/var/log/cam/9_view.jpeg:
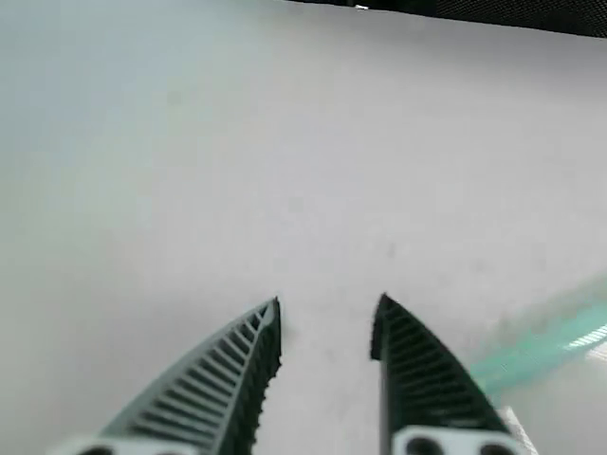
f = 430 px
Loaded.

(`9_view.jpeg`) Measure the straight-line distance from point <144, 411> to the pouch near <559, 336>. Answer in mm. ~184 millimetres.
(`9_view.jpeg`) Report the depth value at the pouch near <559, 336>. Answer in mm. ~193 millimetres.
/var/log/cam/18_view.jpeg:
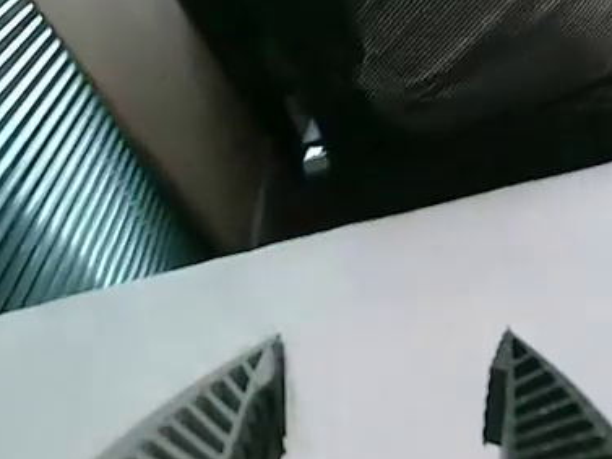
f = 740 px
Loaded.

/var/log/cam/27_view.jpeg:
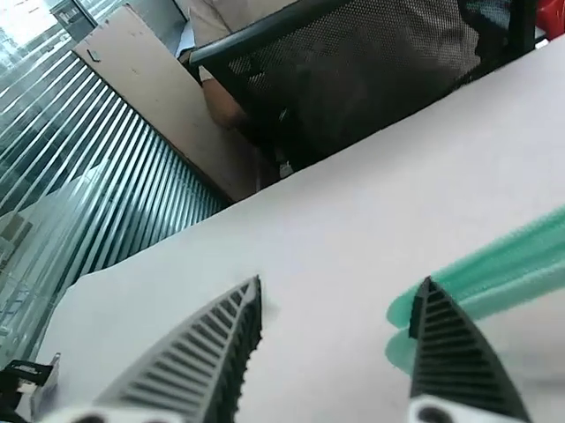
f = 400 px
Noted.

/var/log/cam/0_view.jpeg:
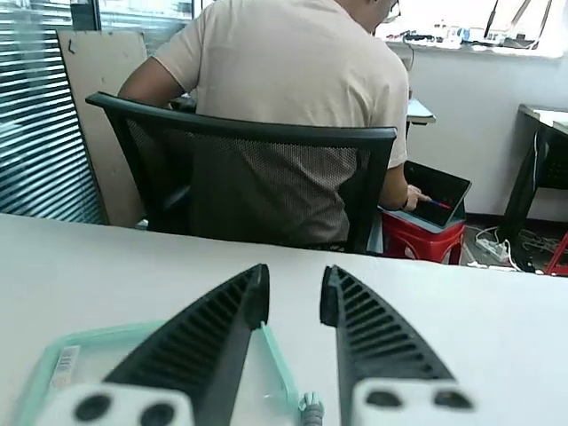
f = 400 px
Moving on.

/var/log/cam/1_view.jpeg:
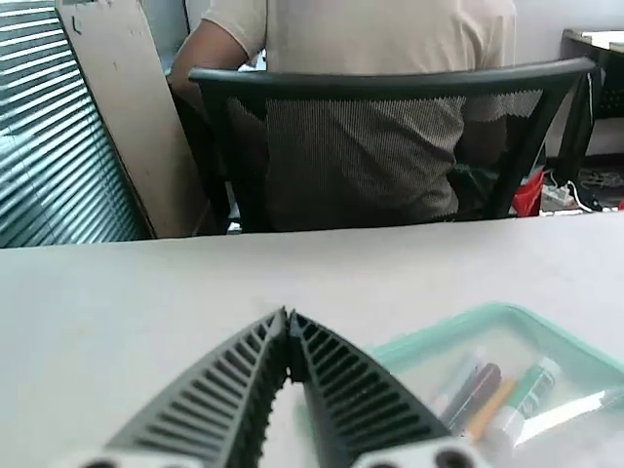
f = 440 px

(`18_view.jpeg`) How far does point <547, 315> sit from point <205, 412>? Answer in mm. ~273 millimetres.
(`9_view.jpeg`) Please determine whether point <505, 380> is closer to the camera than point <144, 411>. No.
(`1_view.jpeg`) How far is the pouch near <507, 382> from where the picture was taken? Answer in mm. ~323 millimetres.
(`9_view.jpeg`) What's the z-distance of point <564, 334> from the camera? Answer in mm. ~194 millimetres.
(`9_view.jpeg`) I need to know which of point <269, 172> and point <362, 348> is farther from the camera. Point <269, 172>.
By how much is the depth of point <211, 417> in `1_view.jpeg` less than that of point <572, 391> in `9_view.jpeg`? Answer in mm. 95 millimetres.
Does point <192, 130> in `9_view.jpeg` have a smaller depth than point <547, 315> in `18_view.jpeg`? Yes.
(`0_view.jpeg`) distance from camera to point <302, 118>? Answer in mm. ~660 millimetres.
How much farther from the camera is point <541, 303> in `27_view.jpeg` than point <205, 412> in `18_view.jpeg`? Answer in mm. 156 millimetres.
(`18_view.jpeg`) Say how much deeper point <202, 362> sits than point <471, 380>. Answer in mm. ~55 millimetres.
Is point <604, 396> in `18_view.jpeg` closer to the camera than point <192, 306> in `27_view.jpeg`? Yes.
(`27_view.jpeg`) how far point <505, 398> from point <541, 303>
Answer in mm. ~224 millimetres.
